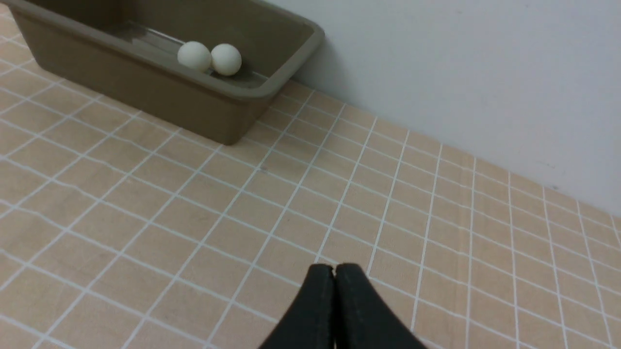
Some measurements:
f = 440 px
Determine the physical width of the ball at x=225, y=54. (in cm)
Maybe 3.7 cm.
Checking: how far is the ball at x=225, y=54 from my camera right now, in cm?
It's 56.2 cm away.
